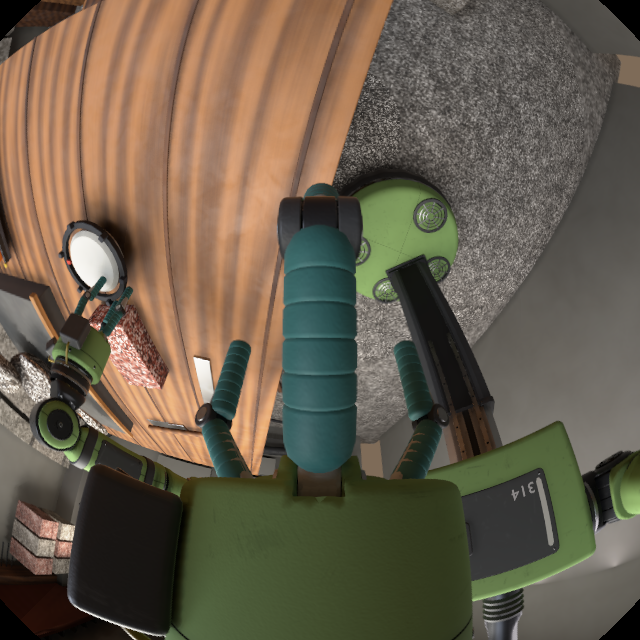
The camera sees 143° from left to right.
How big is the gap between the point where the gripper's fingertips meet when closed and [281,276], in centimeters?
26.0

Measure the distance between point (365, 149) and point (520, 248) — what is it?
102.7 centimetres

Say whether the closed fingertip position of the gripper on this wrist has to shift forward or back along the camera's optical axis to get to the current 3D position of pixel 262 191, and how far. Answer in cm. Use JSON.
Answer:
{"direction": "forward", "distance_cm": 15.7}

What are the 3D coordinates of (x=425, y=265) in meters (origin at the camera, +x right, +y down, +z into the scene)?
(0.408, -0.211, 0.917)

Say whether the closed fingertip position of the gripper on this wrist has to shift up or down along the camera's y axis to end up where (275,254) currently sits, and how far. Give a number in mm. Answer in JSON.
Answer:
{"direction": "up", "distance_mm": 88}

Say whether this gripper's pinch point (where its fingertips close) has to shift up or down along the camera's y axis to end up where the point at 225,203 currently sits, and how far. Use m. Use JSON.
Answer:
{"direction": "up", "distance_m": 0.148}

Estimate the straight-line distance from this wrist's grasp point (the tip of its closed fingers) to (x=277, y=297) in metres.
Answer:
0.284

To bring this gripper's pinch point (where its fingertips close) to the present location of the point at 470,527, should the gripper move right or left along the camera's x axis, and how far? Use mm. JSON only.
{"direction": "right", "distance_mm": 199}

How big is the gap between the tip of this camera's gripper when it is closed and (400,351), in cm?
5.2

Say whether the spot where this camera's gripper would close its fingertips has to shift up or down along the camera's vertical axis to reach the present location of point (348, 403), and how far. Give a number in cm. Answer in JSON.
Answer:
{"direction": "down", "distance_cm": 2.0}

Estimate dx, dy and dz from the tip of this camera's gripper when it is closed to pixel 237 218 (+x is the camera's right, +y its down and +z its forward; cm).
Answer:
(-11.2, -13.1, 18.1)

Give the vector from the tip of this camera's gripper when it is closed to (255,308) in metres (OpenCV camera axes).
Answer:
(-0.110, -0.014, 0.290)

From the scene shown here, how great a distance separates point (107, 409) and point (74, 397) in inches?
28.63

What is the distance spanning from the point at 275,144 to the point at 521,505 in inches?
21.77

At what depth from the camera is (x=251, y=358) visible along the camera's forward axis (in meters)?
0.515

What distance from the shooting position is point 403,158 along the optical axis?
875 millimetres

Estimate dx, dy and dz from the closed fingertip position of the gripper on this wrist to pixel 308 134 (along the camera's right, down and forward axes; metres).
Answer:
(-0.014, -0.205, 0.105)

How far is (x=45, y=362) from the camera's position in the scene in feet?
1.649

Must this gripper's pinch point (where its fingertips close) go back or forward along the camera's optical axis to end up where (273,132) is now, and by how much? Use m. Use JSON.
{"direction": "forward", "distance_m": 0.105}

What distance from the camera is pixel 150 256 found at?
34.7 centimetres
